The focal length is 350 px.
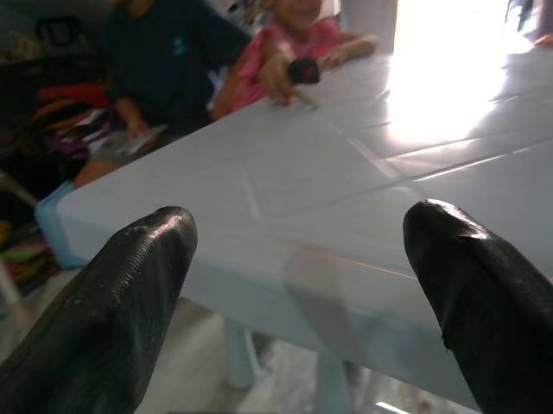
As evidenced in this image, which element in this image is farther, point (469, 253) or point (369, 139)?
point (369, 139)

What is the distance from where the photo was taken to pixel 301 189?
27.0 cm

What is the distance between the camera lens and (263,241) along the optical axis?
20.8 cm

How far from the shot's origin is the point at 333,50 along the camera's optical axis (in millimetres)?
888

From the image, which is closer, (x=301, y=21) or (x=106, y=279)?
(x=106, y=279)

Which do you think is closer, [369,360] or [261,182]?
[369,360]

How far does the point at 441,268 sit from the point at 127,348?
0.068m

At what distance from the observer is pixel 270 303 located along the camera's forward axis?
0.636 feet

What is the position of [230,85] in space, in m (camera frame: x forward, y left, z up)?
(0.909, 0.128, 0.309)

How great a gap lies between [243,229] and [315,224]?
0.046 metres

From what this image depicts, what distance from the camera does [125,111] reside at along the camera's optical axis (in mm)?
1009

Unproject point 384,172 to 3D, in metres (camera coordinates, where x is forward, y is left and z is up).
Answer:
(0.287, -0.086, 0.026)

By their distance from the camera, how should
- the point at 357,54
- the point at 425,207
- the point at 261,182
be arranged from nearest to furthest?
the point at 425,207, the point at 261,182, the point at 357,54

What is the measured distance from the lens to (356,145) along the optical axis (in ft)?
1.128

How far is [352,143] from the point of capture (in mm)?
351

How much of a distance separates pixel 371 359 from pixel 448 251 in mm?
103

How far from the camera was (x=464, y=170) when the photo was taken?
10.67 inches

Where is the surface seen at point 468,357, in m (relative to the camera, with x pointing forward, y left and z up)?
(0.072, -0.039, -0.031)

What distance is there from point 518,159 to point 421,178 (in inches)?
3.19

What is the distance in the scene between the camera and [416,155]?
305 millimetres

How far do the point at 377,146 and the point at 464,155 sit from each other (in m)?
0.076

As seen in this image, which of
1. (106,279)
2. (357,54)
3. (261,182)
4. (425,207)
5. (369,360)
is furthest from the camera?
(357,54)

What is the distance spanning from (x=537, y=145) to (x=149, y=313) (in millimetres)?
347
